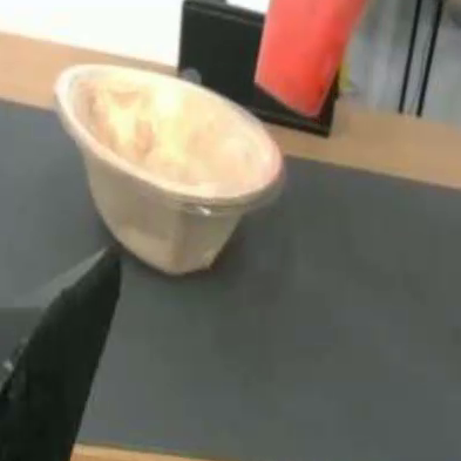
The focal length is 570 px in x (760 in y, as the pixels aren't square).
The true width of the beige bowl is 17.1 cm.
